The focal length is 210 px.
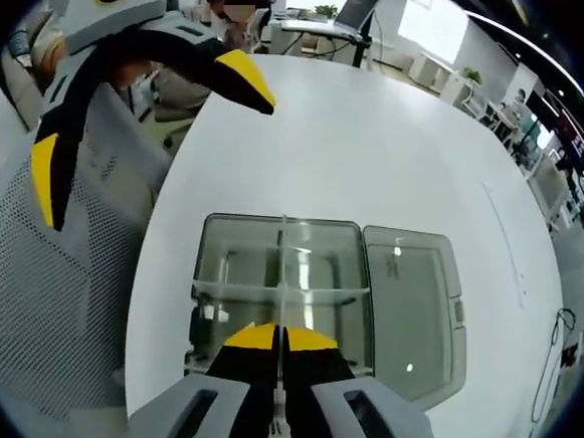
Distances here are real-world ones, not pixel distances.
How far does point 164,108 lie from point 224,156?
1.010m

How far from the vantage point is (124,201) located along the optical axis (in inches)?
7.04

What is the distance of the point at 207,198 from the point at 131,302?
13.1 cm

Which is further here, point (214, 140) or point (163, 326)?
point (214, 140)

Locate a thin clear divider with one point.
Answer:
(287, 269)

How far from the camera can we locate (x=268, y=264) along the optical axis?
17.8 centimetres

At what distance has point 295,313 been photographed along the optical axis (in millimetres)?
158

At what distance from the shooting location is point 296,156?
0.254m

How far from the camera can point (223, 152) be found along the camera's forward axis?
24.6 centimetres

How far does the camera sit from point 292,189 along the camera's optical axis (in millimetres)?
226

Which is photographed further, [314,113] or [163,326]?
[314,113]

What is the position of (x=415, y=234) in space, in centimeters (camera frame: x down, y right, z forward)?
(1.3, 11.7, 17.6)

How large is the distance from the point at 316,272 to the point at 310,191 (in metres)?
0.090

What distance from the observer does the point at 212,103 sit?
1.023 feet

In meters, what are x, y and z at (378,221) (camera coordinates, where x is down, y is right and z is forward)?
(0.002, 0.094, 0.218)

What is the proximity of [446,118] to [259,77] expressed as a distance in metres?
0.656

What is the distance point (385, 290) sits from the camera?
5.83 inches

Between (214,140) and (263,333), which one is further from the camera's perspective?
(214,140)
